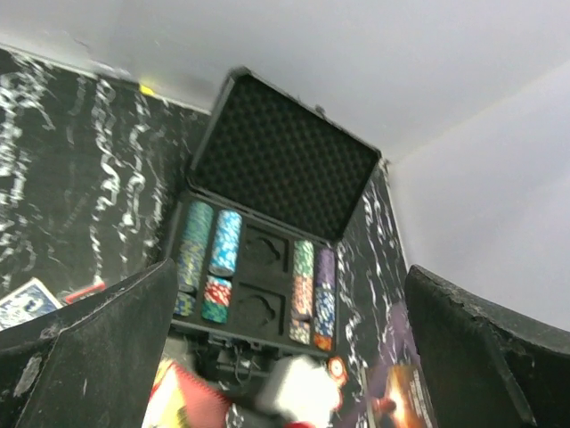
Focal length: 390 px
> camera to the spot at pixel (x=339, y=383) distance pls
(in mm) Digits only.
706
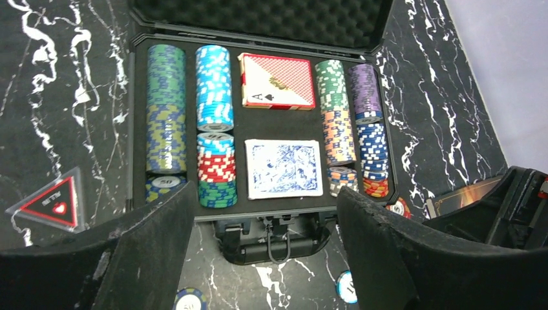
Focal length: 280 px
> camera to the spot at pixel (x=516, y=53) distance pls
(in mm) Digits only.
530
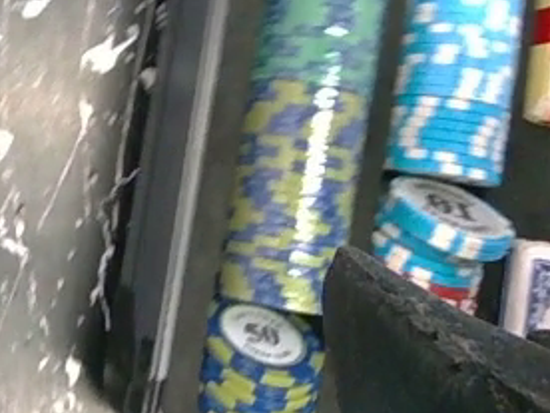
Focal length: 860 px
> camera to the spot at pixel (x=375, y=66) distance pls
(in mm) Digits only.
272
